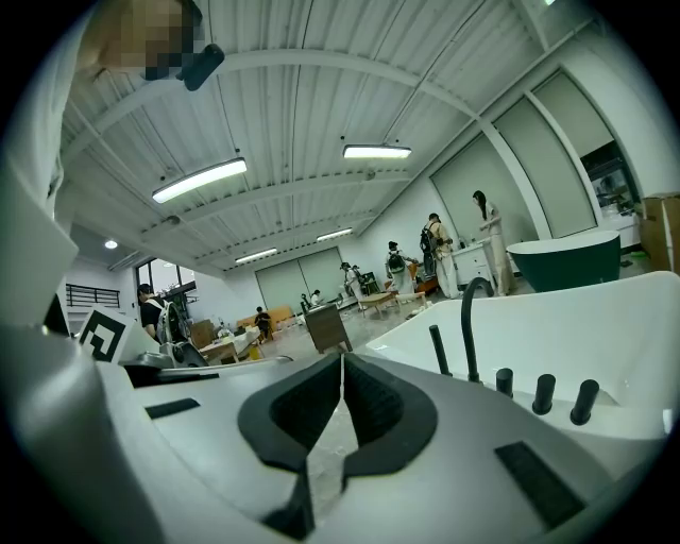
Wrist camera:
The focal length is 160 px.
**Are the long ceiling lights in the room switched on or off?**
The long ceiling lights are switched on.

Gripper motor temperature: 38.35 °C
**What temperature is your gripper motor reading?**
My gripper motor is reading 38.35 °C.

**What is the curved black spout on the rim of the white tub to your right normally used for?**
It is normally used to pour water into the tub.

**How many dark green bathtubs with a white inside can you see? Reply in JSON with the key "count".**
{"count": 1}

**Measure the straight-line distance from the faucet at pixel (468, 318) to the spot at (270, 261). I need it in m.**
about 5.37 m

